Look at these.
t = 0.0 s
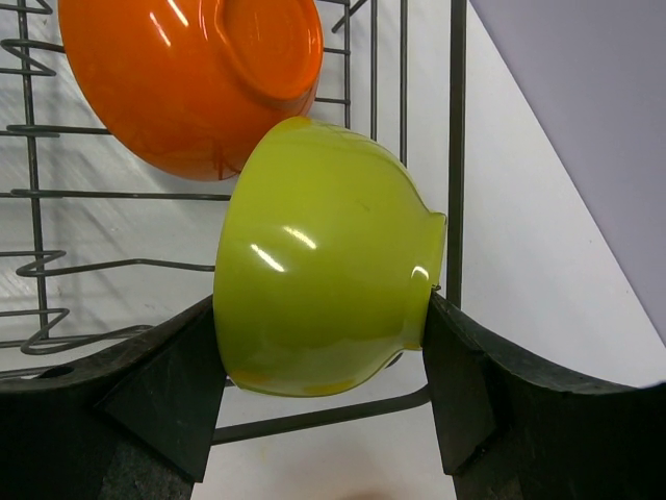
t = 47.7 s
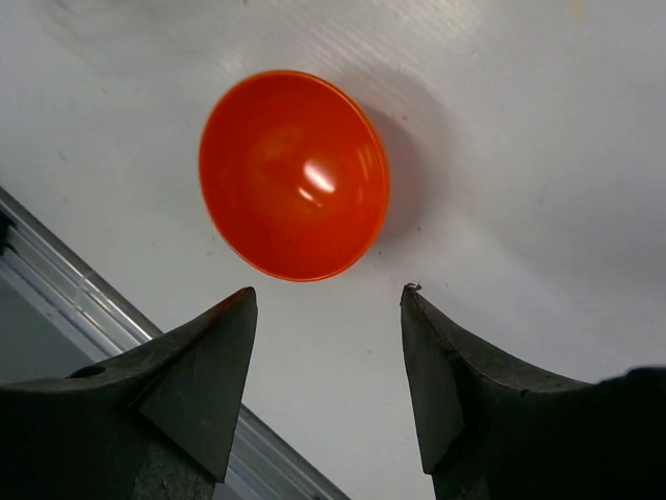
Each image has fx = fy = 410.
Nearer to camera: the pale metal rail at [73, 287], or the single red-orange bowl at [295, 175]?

the single red-orange bowl

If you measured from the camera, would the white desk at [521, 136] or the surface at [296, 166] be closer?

the white desk at [521, 136]

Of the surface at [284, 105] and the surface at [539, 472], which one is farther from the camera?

the surface at [284, 105]

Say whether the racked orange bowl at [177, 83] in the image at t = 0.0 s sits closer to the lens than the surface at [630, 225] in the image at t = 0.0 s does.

yes

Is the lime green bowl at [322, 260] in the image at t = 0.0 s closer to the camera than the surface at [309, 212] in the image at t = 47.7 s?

yes

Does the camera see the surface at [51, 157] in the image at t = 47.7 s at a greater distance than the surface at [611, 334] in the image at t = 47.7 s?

yes

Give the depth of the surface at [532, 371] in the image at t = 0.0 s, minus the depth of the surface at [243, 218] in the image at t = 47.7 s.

-7.0 inches

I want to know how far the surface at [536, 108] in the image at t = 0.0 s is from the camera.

12.9 inches

